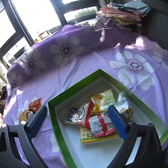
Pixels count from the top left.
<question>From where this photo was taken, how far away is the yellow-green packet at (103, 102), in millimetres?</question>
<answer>Roughly 212 millimetres.</answer>
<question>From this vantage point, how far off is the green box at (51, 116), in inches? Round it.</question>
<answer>The depth is 8 inches.</answer>
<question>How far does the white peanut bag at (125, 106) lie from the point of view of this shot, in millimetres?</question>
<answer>The camera is 156 millimetres from the white peanut bag at (125, 106).</answer>
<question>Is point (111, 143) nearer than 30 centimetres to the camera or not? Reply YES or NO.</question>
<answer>YES.</answer>
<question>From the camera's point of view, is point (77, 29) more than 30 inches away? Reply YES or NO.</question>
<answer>NO.</answer>
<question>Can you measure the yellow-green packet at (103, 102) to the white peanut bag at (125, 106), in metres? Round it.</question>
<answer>Straight line: 0.07 metres.</answer>
